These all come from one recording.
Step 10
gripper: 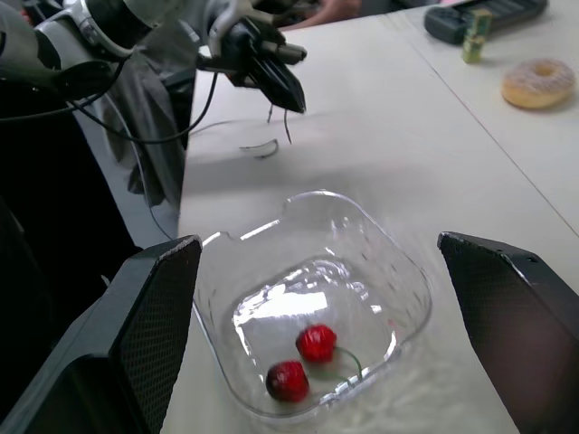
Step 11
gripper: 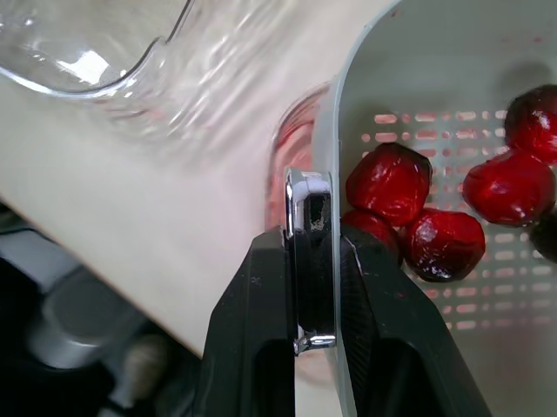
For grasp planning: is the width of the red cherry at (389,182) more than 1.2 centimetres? yes
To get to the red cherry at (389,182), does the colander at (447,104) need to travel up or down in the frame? down
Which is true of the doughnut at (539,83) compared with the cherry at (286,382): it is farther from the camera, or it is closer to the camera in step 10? farther
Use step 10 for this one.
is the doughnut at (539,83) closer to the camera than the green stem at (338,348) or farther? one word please farther
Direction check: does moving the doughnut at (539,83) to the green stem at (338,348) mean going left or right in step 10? left
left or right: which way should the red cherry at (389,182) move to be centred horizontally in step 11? left
